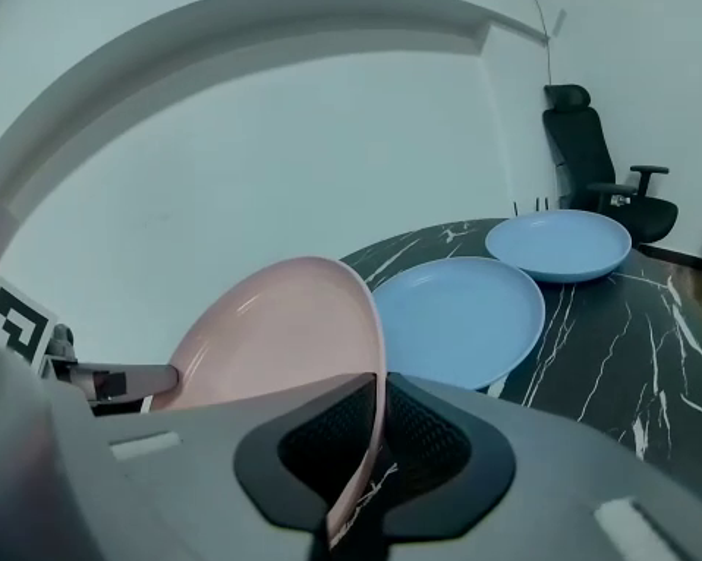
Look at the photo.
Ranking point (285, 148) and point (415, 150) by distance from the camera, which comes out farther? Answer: point (415, 150)
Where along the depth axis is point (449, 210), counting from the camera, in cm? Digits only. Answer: 75.5
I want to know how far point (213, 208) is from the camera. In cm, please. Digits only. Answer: 51.8
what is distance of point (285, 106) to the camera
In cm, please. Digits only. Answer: 49.4
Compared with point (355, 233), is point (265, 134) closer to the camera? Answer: Yes.
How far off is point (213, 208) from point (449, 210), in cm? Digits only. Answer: 77.1
